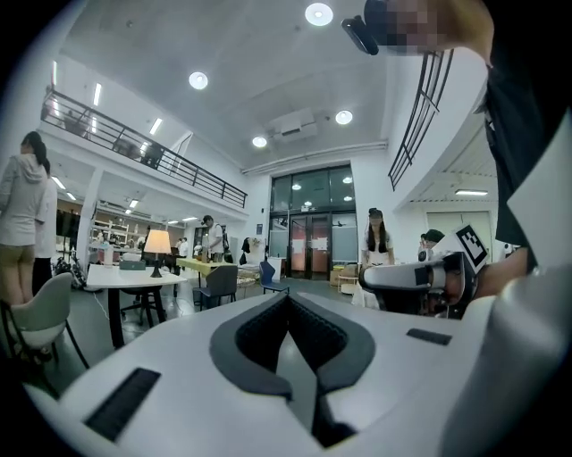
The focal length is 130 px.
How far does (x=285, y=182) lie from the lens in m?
5.995

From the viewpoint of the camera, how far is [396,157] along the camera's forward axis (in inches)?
118.93

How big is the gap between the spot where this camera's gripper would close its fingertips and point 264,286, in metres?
2.287

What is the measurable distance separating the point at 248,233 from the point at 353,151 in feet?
18.035

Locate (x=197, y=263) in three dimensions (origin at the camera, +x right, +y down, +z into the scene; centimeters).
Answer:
(-148.3, 60.1, 197.9)

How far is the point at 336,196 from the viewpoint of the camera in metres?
4.944

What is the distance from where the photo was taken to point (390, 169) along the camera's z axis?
383.1 centimetres

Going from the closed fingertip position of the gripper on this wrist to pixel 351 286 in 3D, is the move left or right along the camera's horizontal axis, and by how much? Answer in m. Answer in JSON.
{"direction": "right", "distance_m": 1.675}

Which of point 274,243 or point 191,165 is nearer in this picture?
point 191,165

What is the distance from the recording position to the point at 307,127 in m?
4.003

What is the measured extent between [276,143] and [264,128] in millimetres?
779

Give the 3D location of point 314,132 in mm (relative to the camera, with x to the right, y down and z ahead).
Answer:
(1005, -3440, 4226)

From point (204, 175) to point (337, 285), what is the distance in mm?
5586

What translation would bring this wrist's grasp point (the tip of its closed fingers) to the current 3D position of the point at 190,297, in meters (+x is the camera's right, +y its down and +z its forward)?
(-1.886, 1.328, 2.058)

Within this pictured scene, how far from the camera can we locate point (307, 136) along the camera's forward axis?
4.421 meters

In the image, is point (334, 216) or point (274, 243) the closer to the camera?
point (334, 216)

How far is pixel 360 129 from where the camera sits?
3.841m

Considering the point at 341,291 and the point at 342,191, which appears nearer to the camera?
the point at 341,291

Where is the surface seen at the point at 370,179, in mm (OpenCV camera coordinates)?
(3003, -1717, 4223)

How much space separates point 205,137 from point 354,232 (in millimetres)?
6445

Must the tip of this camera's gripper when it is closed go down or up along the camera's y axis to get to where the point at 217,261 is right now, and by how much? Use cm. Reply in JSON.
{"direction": "down", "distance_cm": 59.6}

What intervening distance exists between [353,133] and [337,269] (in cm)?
488.9

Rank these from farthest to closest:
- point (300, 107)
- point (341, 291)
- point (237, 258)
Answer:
1. point (237, 258)
2. point (300, 107)
3. point (341, 291)

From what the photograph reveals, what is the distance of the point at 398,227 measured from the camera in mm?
3645

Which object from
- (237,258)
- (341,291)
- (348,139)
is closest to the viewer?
(341,291)

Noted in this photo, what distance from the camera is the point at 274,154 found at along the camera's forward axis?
540.8cm

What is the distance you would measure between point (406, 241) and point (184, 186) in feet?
22.917
